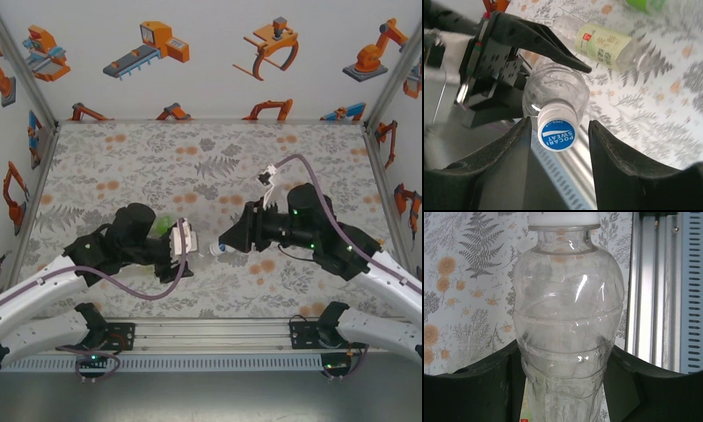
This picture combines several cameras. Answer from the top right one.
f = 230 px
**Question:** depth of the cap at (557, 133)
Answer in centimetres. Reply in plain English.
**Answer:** The distance from the camera to the cap at (557, 133) is 16 cm.

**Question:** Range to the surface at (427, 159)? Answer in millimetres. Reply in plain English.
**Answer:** The z-distance from the camera to the surface at (427, 159) is 905 mm.

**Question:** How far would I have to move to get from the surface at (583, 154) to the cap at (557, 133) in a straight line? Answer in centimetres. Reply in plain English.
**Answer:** Measured point to point, the surface at (583, 154) and the cap at (557, 133) are 31 cm apart.

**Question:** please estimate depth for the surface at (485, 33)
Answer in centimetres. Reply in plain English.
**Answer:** Looking through the camera, the surface at (485, 33) is about 18 cm away.

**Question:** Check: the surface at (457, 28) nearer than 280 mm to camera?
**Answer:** yes

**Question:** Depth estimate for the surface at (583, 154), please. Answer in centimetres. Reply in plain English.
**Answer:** From where the picture was taken, the surface at (583, 154) is about 46 cm away.

